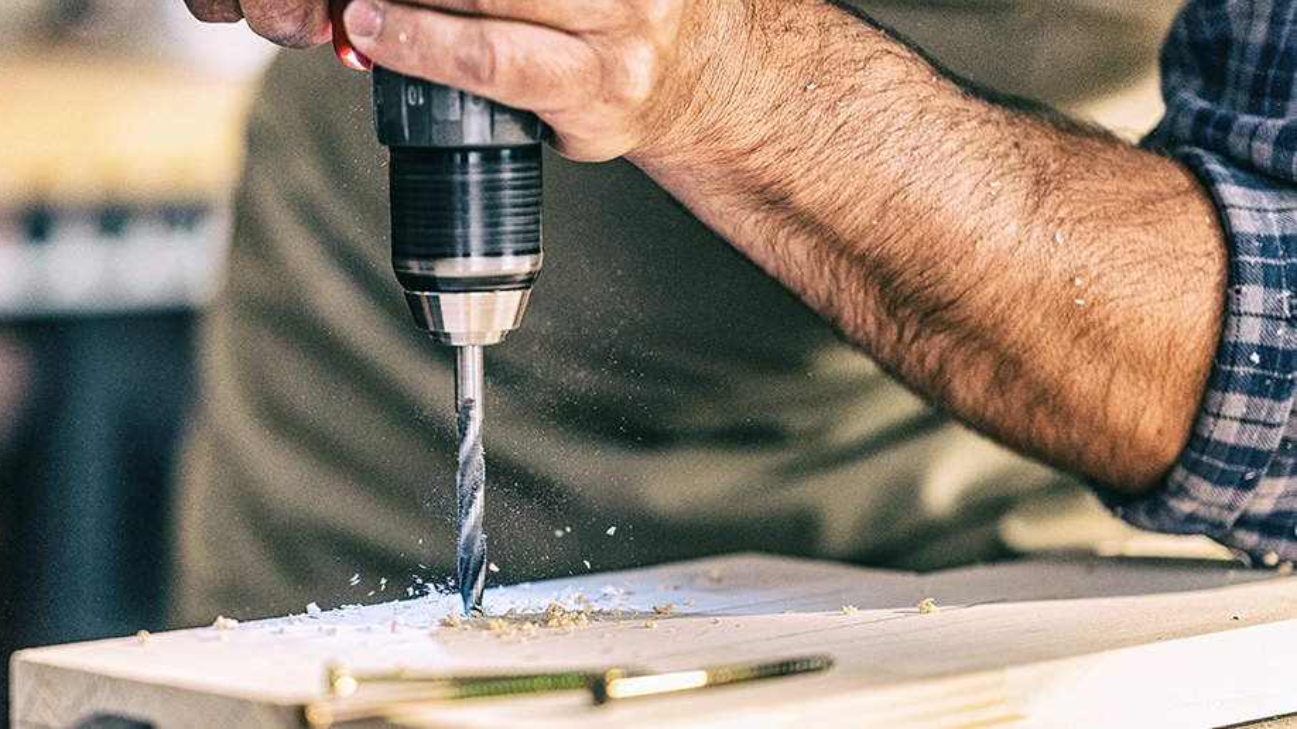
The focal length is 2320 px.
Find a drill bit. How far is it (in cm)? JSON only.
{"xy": [471, 478], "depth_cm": 68.1}
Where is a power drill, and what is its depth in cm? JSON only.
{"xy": [462, 240], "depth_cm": 63.2}
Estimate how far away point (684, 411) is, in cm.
90.0
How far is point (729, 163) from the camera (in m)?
0.756
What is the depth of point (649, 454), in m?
0.894
